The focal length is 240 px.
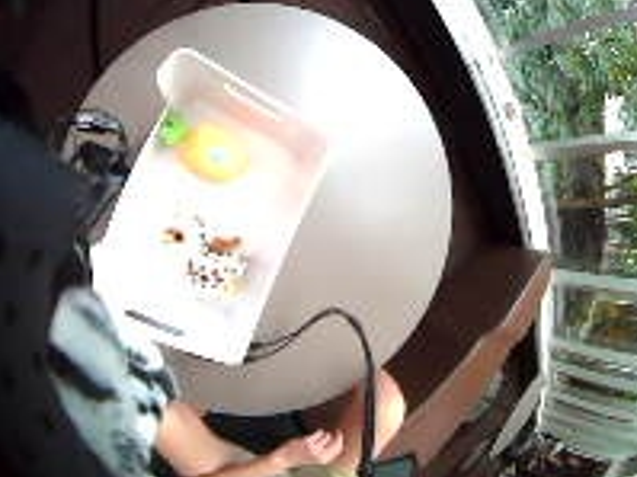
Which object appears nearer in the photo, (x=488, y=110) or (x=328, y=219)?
(x=328, y=219)

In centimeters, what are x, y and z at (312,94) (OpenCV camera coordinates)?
(-2.1, -28.6, 43.2)

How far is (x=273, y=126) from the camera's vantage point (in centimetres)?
32.8

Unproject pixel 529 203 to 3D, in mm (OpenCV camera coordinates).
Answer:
(1218, -147, 1069)

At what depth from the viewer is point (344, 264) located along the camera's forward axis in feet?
1.690

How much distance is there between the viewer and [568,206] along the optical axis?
1027mm

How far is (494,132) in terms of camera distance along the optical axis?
91.0cm

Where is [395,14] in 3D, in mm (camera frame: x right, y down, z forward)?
(410, -1299, 970)

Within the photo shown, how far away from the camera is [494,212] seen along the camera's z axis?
1.256m

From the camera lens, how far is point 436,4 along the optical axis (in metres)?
0.666

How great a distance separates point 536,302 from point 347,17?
6.009 feet

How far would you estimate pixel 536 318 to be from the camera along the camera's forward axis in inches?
54.52

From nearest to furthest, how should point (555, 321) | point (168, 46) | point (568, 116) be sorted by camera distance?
point (168, 46)
point (568, 116)
point (555, 321)

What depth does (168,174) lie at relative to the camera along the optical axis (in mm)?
327

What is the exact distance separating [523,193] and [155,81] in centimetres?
159.4

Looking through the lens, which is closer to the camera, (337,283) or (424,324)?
(337,283)

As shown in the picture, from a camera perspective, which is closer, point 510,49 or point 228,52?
point 228,52

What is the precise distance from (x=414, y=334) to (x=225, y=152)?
44.52 inches

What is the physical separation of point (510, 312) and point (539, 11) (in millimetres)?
1582

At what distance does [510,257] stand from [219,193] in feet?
4.732

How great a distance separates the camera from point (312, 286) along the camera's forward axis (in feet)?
1.631

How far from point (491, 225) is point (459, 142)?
0.597 m

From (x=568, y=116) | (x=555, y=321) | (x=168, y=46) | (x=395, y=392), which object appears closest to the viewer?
(x=168, y=46)
